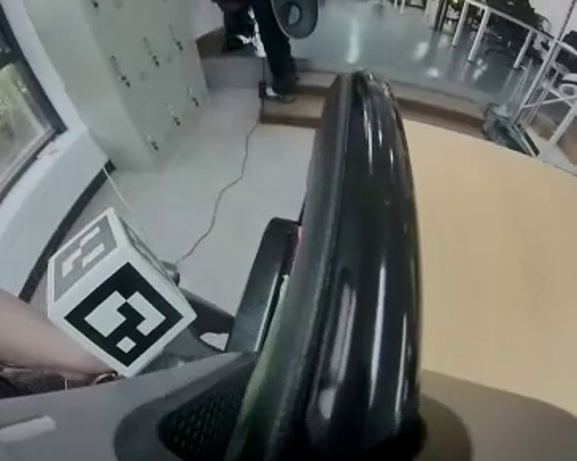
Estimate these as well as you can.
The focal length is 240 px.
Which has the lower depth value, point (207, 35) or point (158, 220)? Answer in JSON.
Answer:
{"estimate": "point (158, 220)"}
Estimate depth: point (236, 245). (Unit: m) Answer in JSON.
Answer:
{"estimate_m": 1.18}
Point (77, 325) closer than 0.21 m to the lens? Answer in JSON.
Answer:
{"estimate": true}
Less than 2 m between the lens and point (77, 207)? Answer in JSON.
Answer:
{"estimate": true}
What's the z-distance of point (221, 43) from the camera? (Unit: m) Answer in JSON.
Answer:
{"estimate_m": 2.05}
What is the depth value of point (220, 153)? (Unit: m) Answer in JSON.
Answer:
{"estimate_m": 1.57}
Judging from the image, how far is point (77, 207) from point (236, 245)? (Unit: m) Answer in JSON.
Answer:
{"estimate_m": 1.13}
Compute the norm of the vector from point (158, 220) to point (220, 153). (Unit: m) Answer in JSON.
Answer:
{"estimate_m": 0.61}
